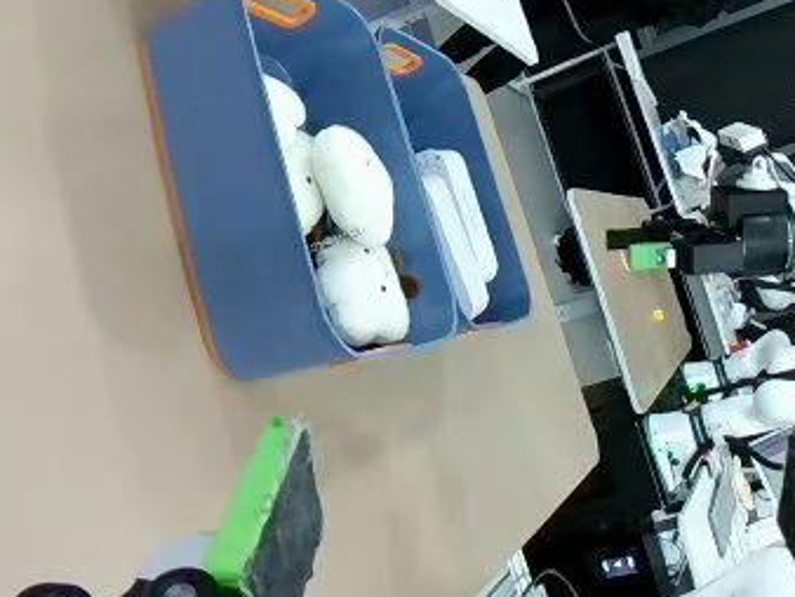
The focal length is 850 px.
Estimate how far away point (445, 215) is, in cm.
72.8
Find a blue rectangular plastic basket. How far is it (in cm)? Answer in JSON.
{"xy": [205, 189], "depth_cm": 51.1}
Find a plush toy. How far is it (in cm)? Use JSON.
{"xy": [353, 179], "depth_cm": 60.6}
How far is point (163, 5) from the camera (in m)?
0.577
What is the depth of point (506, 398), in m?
0.945
